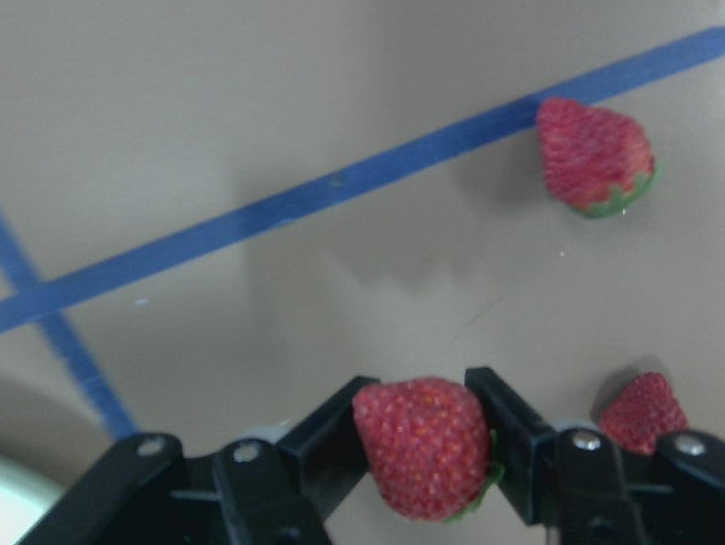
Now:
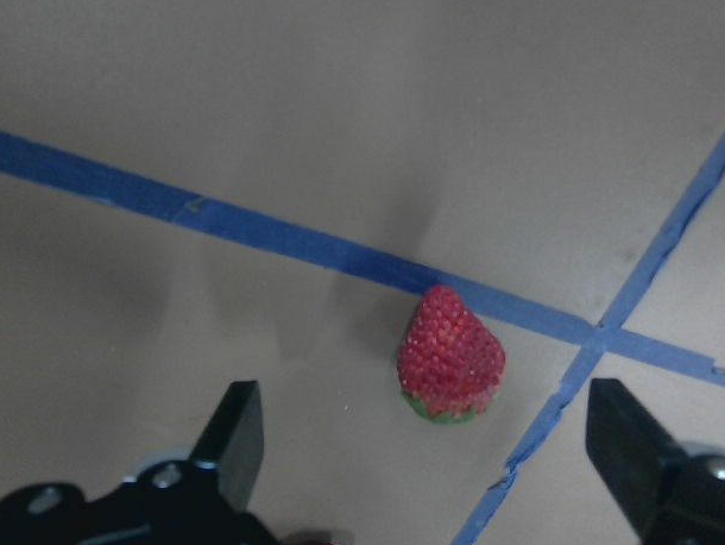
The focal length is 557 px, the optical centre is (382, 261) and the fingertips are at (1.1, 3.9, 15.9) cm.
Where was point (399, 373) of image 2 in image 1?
[564, 202]
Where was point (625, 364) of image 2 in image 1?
out of view
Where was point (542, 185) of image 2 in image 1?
out of view
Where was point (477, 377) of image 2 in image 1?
[629, 155]
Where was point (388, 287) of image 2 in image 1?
[510, 136]
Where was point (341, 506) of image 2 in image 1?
[626, 339]
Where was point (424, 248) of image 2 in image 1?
[516, 81]
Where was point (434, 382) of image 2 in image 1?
[595, 186]
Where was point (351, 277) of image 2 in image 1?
[480, 149]
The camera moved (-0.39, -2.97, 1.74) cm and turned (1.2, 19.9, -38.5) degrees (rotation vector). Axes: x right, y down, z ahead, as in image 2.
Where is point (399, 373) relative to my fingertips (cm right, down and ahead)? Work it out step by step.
Match in image 1: (564, 202)
Lens distortion: small
Without the rotation = (564, 202) rotated by (-1.2, -19.9, 38.5) degrees = (371, 274)
Disparity in y = 274 − 373 = -99 px
Pixels from centre = 274 − 261 = 13 px
Depth = (focal length × move down − pixels from centre × move ahead) / disparity = (557 × (-2.97) − 13 × 1.74) / (-99) = (-1654.29 − 22.62) / (-99) = -1676.91 / (-99) = 16.9 cm
Right of the camera = (x − centre x) × depth / focal length = (399 − 382) × 16.9 / 557 = 0.5 cm
Down from the camera = (y − centre y) × depth / focal length = (373 − 261) × 16.9 / 557 = 3.4 cm
From the fingertips = (right, down, depth) − fingertips = (0.5, 3.4, 16.9) − (1.1, 3.9, 15.9) = (-0.6, -0.5, 1.0) cm
If I closed now, would that point be between the fingertips? maybe
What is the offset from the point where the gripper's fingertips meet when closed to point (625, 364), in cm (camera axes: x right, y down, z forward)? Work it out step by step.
Match in image 1: out of view, so can't triangulate
Depth by eye ≈ 20.0 cm
Right of the camera = (x − centre x) × depth / focal length = (625 − 382) × 20.0 / 557 = 8.7 cm
Down from the camera = (y − centre y) × depth / focal length = (364 − 261) × 20.0 / 557 = 3.7 cm
From the fingertips = (right, down, depth) − fingertips = (8.7, 3.7, 20.0) − (1.1, 3.9, 15.9) = (7.6, -0.2, 4.1) cm
If I closed now, would that point be between the fingertips? no
